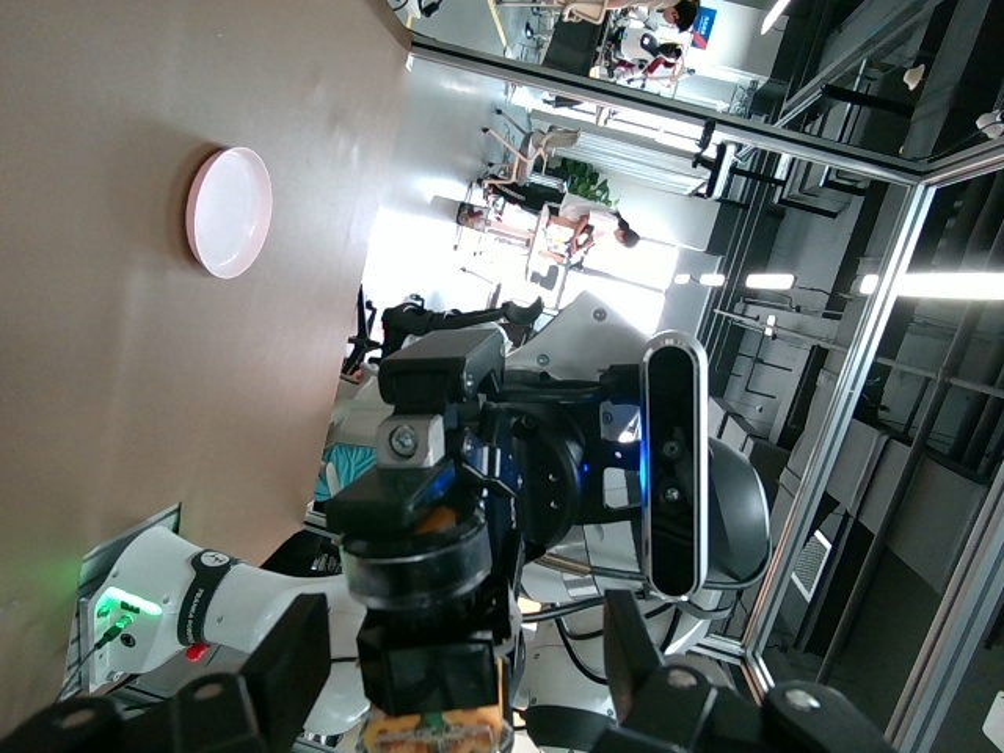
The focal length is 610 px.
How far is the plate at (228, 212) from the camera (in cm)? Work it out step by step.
Actual size ≈ 18.5 cm
Edge pixels: (229, 149), (229, 278)
Size in pixels = 278 - 149 = 129 px
Distance from the camera = focal length * actual size / size in pixels = 610 * 18.5 / 129 = 87.5 cm
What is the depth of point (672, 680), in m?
0.110
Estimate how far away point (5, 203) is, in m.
0.545
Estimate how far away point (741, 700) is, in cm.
11.5
